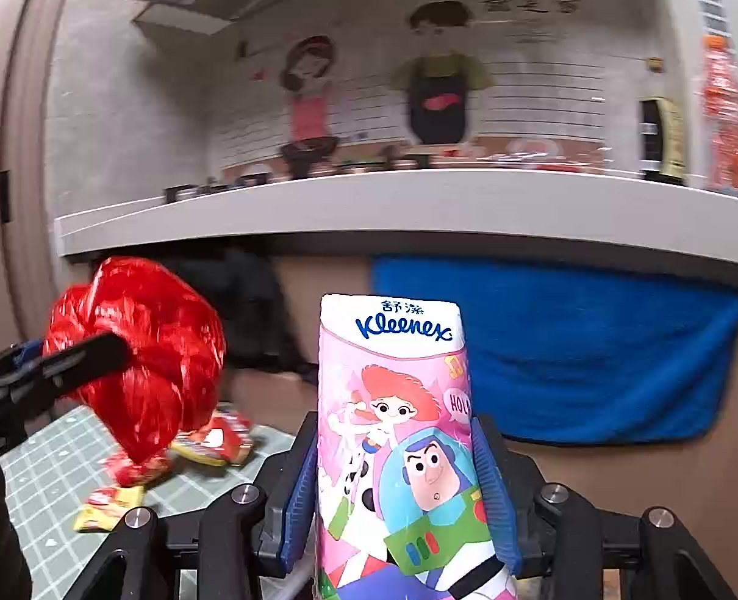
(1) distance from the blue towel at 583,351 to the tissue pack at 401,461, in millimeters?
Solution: about 261 mm
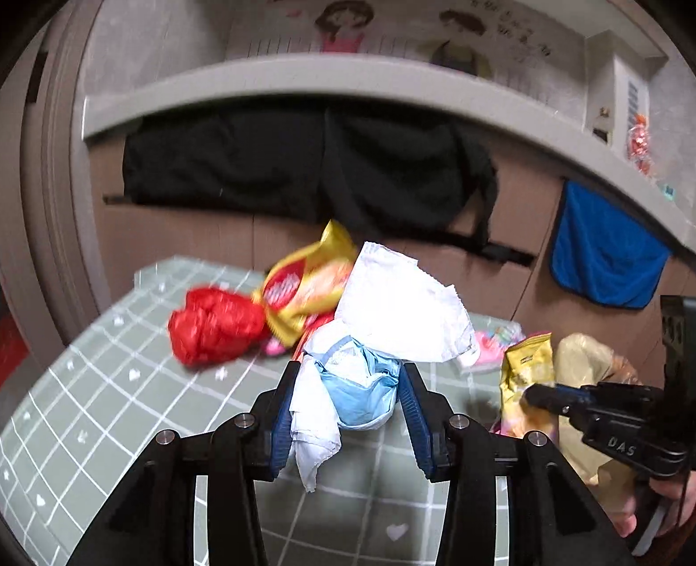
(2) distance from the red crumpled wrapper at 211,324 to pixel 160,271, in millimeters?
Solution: about 263 mm
